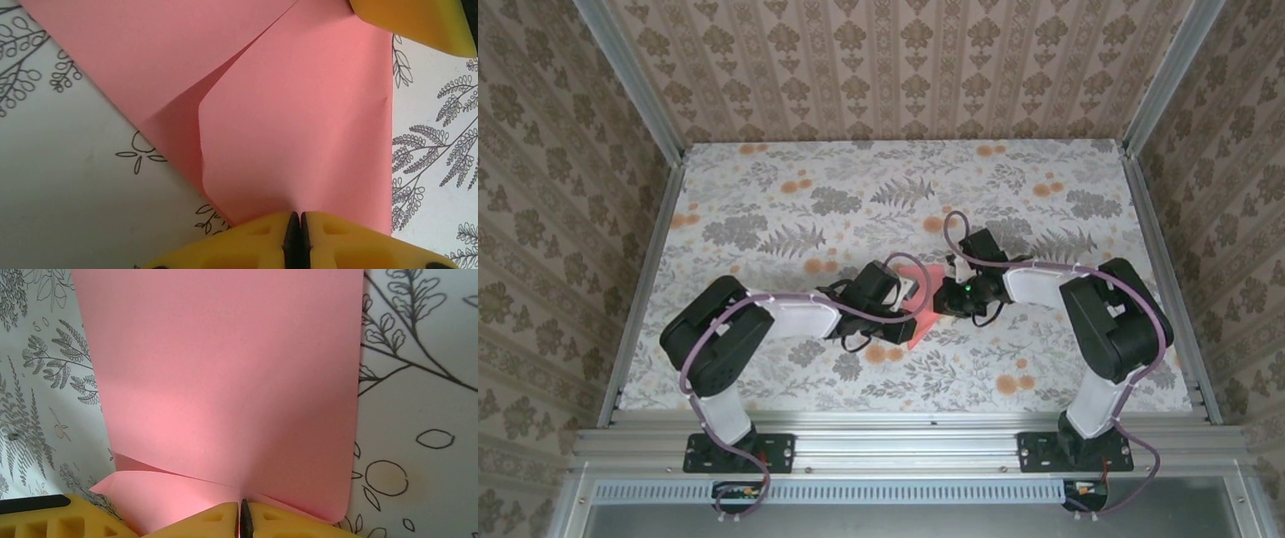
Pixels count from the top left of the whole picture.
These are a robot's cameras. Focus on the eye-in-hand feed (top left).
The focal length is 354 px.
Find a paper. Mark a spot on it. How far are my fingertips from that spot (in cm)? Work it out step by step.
Where the fingertips would meet: pixel (296, 227), depth ≈ 9.4 cm
Paper: pixel (224, 8), depth ≈ 8.7 cm
Forward = object depth - fingertip depth = 8.7 - 9.4 = -0.7 cm
Right of the fingertips ≈ -1.8 cm
Down from the fingertips ≈ -5.7 cm
Straight-line distance = √(forward² + right² + down²) = √((-0.7)² + (-1.8)² + (-5.7)²) = 6.0 cm
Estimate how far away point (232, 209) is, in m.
0.087
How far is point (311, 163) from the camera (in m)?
0.096
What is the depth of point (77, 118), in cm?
7.4
